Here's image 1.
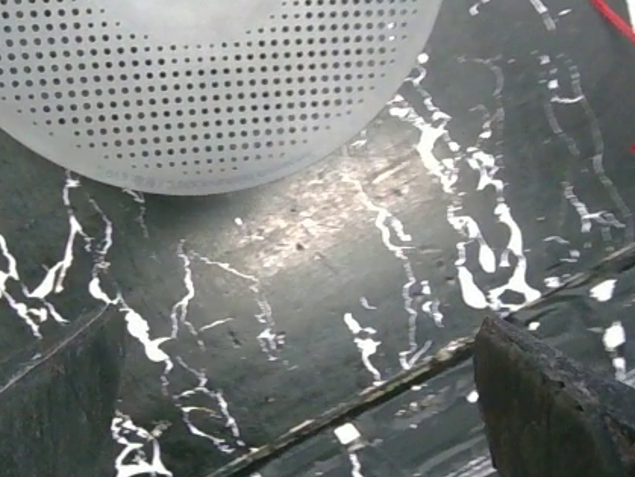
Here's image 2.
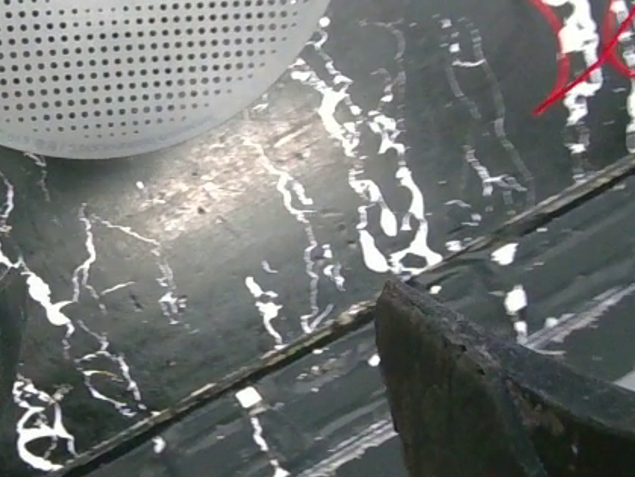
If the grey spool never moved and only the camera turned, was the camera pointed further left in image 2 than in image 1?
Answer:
No
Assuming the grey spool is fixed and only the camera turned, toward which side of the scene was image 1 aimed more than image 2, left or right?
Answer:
Left
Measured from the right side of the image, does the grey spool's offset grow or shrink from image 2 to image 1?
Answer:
Shrink
